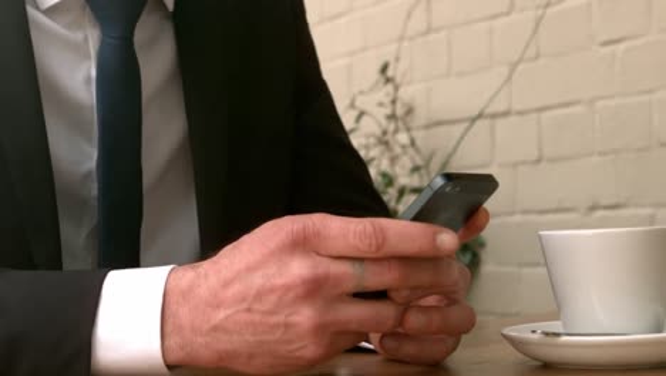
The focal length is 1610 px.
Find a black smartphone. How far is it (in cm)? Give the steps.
Position in the image: (446, 205)
Opposite edges: (353, 295), (488, 174)
Apparent size = sqrt((488 - 353)^2 + (295 - 174)^2) = 181 px
True size: about 10.3 cm
Depth = focal length * true size / apparent size = 1610 * 10.3 / 181 = 91.6 cm
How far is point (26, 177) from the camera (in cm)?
110.8
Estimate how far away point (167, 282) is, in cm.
91.4
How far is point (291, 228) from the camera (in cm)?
88.0
